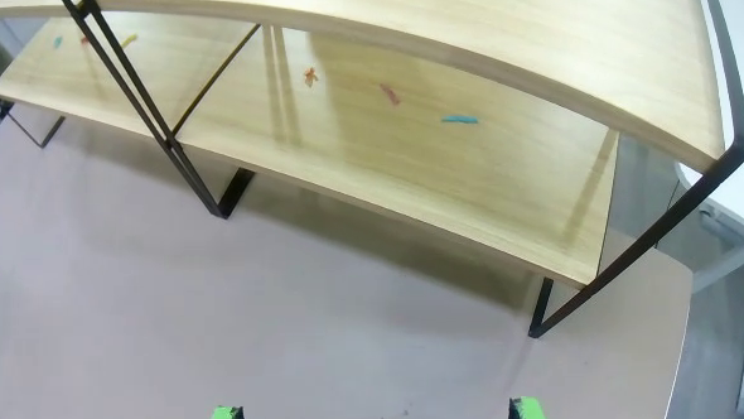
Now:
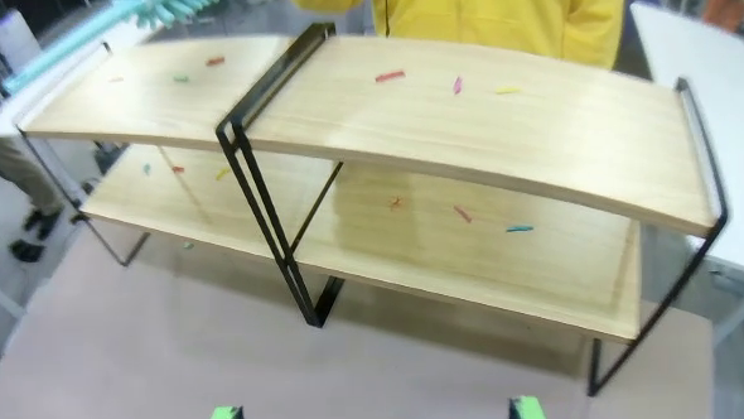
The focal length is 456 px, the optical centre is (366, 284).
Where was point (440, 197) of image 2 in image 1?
[366, 72]
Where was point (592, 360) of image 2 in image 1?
[540, 296]
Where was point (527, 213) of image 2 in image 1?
[471, 101]
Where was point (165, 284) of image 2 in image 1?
[76, 166]
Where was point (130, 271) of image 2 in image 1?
[46, 154]
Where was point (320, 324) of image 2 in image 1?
[225, 215]
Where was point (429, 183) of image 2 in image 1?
[356, 55]
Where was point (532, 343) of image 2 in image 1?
[470, 262]
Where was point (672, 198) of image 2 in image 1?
[665, 103]
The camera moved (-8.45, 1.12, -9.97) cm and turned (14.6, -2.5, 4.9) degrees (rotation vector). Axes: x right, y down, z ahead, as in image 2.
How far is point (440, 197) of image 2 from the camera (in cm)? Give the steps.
Same point in image 1: (366, 72)
Lens distortion: too large to triangulate
Depth ≈ 54.6 cm
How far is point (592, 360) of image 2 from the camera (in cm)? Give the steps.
Same point in image 1: (540, 296)
Lens distortion: too large to triangulate
Depth ≈ 56.8 cm
